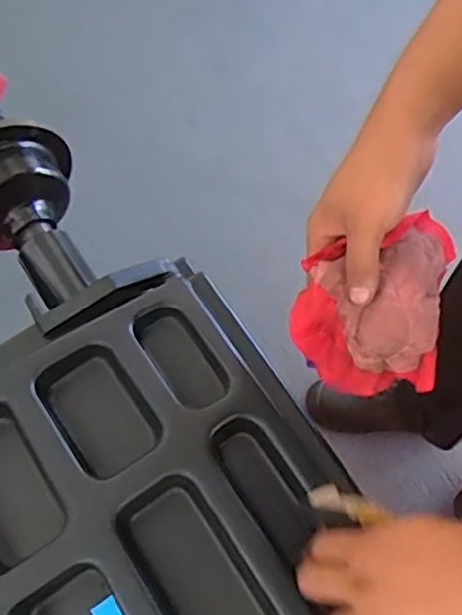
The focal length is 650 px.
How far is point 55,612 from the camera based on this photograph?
18.35 inches

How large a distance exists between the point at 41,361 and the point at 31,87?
0.421 metres

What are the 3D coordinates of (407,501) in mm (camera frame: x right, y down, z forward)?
(337, 370, 1223)

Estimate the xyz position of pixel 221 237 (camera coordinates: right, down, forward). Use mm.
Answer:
(-17, -126, 1190)

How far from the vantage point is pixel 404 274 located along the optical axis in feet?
1.628

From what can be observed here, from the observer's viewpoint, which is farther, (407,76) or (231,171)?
(231,171)

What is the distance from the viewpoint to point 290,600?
463 mm

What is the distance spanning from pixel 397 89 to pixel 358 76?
4.282 feet

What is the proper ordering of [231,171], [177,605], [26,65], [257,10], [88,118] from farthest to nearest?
[257,10], [231,171], [88,118], [26,65], [177,605]

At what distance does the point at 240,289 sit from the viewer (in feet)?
4.088

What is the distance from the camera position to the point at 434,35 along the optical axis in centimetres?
43.4

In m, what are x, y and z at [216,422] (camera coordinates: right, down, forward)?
(-0.011, 0.090, 0.501)

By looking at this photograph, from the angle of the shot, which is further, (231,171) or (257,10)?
(257,10)

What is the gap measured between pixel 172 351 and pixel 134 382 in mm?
48

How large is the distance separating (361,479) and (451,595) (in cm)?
91.9

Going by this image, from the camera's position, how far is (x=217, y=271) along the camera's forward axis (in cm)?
120.7

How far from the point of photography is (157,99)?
965 millimetres

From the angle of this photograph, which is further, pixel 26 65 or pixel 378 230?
pixel 26 65

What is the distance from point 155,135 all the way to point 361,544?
725 mm

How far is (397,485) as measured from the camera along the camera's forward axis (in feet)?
4.065

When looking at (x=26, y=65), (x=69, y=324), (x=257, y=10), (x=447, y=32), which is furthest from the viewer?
(x=257, y=10)

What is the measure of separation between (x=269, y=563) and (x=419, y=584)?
0.133m

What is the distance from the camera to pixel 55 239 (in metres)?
0.733
